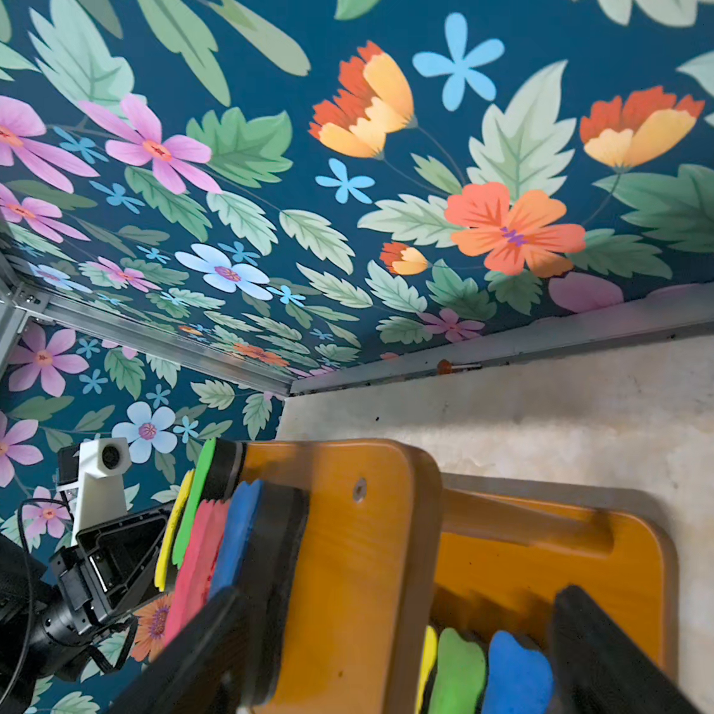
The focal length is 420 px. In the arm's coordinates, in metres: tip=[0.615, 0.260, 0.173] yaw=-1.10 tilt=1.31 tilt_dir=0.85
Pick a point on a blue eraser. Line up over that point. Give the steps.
Blue eraser: at (521, 672)
Spot straight below the gripper: (705, 658)
Error right in the image: about -0.069 m
Error up in the image: about -0.003 m
Image right, in the arm's axes = (cos(yaw), sin(yaw)) = (cos(-1.10), sin(-1.10)) = (0.454, -0.891)
Image up, in the arm's axes = (-sin(yaw), cos(yaw)) = (0.891, 0.454)
Move = error right * image right + error up * image up = -0.069 * (0.454, -0.891) + (-0.003) * (0.891, 0.454) = (-0.034, 0.060) m
Goal = tip + move = (0.615, 0.260) + (-0.034, 0.060) = (0.581, 0.320) m
Length of the move = sqrt((-0.034)^2 + 0.060^2) = 0.069 m
Lined up before the move (within 0.02 m)? 0.069 >= 0.02, so no
